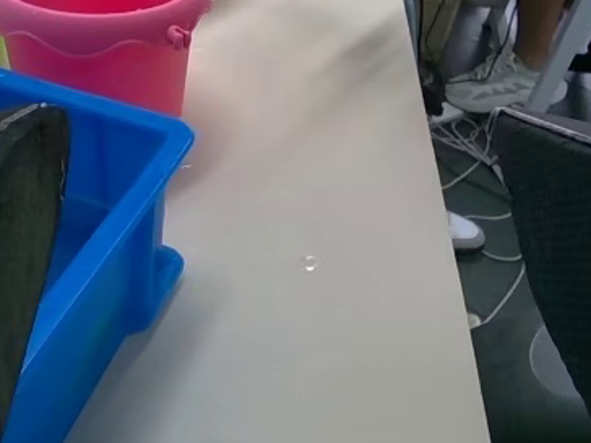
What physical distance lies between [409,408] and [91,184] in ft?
0.497

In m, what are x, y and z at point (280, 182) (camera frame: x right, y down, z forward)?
(-0.009, -0.021, 0.334)

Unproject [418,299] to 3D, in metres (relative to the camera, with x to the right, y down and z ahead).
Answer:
(0.053, 0.034, 0.291)

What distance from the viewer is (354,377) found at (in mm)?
258

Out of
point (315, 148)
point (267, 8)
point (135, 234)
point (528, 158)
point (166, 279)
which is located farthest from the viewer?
point (267, 8)

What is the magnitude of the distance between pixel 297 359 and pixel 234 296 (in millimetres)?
39

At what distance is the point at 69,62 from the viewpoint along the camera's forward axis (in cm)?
26.8

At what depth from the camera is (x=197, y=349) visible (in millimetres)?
254

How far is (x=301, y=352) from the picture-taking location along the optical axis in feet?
0.859

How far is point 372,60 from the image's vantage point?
42.9cm

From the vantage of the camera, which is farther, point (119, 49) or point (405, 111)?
point (405, 111)

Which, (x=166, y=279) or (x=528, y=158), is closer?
(x=528, y=158)

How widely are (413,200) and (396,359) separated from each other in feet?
0.324

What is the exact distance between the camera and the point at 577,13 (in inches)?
49.63

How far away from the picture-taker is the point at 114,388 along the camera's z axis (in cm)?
23.7

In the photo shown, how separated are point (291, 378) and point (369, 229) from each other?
94 mm

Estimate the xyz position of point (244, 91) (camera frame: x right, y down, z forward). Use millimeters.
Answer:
(-32, -81, 389)

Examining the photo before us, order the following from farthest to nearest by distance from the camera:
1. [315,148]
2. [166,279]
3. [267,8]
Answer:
1. [267,8]
2. [315,148]
3. [166,279]

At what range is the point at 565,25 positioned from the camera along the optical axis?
1.291 meters

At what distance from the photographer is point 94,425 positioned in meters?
0.226

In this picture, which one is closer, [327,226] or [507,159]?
[507,159]

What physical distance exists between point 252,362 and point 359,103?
198mm

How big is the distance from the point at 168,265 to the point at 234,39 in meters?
0.216
